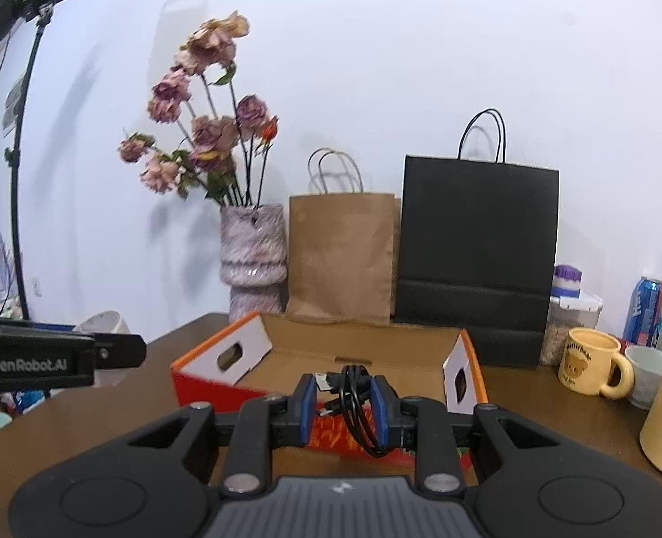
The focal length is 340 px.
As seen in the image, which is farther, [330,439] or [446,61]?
[446,61]

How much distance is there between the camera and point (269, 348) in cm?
54.5

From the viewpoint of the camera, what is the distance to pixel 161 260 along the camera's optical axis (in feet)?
2.743

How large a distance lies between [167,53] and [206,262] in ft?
2.019

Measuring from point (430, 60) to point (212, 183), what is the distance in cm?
48.0

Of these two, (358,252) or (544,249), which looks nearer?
(544,249)

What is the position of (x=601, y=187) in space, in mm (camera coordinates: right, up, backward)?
(516, 173, -489)

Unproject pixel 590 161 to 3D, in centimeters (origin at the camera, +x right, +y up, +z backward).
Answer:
(49.0, 22.1, -48.9)

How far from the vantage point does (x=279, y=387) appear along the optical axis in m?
0.439

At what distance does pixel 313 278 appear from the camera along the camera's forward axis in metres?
0.634

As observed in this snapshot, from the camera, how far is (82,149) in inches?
35.13

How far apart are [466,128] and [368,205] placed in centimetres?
23.5

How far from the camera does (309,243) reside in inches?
25.05

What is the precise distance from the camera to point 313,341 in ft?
1.741

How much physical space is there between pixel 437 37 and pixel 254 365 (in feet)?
2.260

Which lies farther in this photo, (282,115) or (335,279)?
(282,115)

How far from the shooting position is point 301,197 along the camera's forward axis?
641 mm
